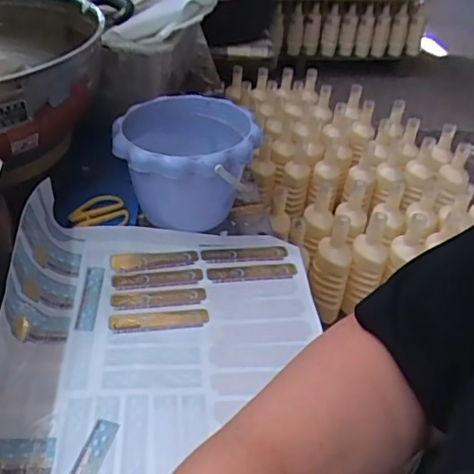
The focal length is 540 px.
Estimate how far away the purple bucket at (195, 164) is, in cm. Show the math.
Edge pixels: (111, 142), (260, 142)
Physical size ≈ 17.2 cm
Size in pixels = 260 - 111 = 149 px
Depth = focal length × physical size / size in pixels = 540 × 17.2 / 149 = 62.3 cm
